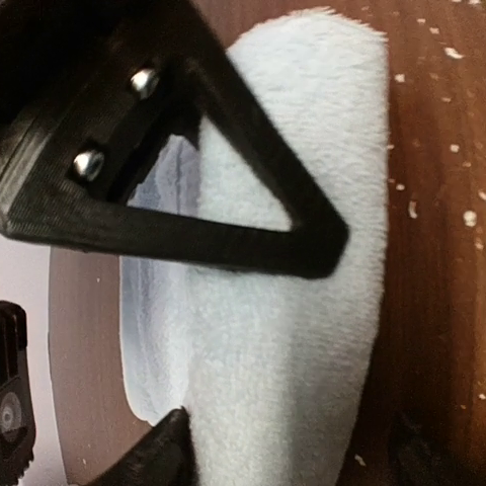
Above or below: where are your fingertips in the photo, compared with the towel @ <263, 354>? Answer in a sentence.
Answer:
In the photo, the fingertips are below the towel @ <263, 354>.
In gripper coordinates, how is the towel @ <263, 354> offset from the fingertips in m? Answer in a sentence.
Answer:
The move that takes the tool tip to the towel @ <263, 354>, in its own frame, is 0.007 m left, 0.032 m up and 0.001 m back.
